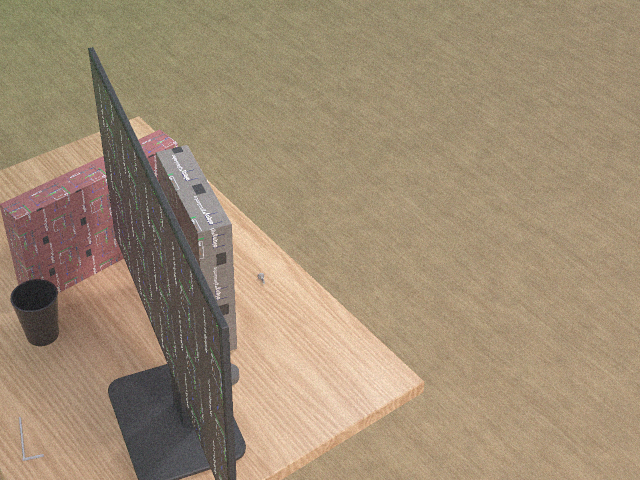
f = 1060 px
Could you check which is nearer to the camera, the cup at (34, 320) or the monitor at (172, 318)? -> monitor
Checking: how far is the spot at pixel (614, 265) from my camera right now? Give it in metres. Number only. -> 3.2
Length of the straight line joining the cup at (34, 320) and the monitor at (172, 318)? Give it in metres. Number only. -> 0.4
